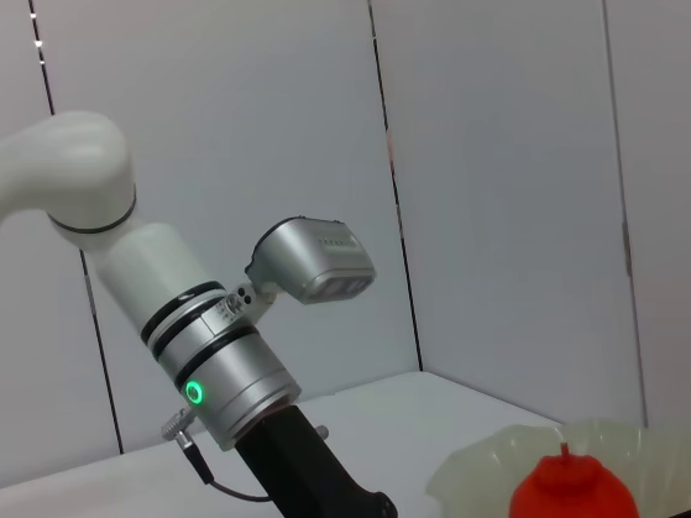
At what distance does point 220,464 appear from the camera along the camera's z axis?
0.797 m

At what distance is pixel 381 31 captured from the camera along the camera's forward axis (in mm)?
954

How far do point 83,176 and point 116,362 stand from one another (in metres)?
0.459

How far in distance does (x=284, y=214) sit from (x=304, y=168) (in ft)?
0.208

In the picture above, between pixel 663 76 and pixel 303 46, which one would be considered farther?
pixel 303 46

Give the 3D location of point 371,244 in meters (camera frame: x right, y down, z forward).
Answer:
(0.035, -0.020, 0.991)

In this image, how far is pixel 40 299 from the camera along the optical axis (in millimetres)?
835

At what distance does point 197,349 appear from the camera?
18.32 inches

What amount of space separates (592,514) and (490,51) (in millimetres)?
461

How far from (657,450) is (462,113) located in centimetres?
40.9

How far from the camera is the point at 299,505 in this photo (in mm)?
431

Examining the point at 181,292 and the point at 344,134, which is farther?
the point at 344,134

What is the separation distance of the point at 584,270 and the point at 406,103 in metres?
0.345

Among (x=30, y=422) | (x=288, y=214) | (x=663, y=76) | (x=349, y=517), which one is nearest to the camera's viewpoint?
(x=349, y=517)

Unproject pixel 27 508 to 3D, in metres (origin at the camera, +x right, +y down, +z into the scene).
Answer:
(-0.319, 0.251, 0.757)

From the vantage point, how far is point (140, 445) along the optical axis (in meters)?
0.895

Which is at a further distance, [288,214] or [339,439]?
[288,214]

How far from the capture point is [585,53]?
2.102 ft

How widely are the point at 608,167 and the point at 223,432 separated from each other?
39.8 centimetres

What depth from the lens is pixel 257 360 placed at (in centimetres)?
46.8

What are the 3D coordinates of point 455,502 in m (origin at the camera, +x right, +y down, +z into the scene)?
(0.079, 0.176, 0.544)

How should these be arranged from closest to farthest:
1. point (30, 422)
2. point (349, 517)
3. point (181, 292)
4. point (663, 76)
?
point (349, 517)
point (181, 292)
point (663, 76)
point (30, 422)

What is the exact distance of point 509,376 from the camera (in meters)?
0.843
